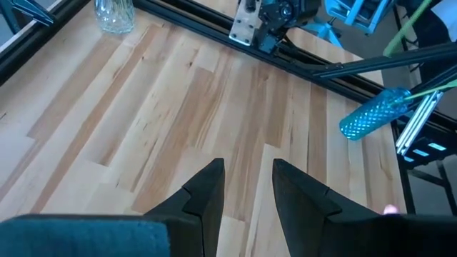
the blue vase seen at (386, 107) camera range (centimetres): 41.3
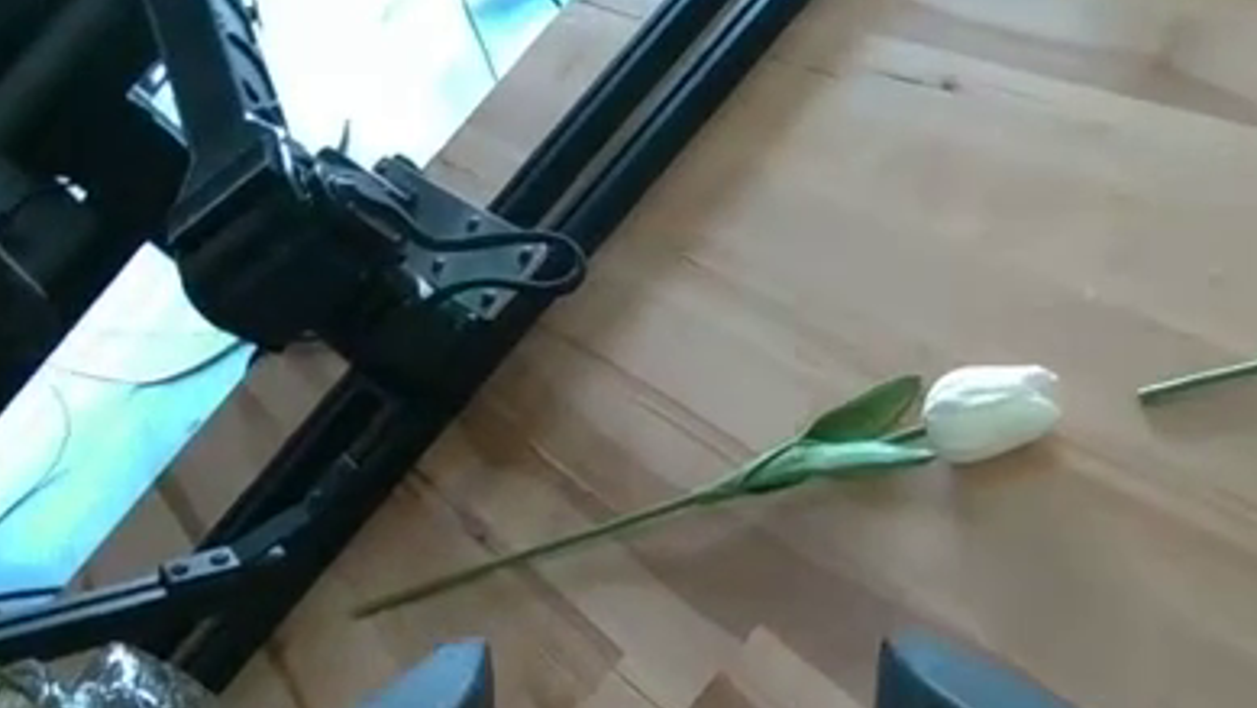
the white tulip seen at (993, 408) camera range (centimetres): 37.4
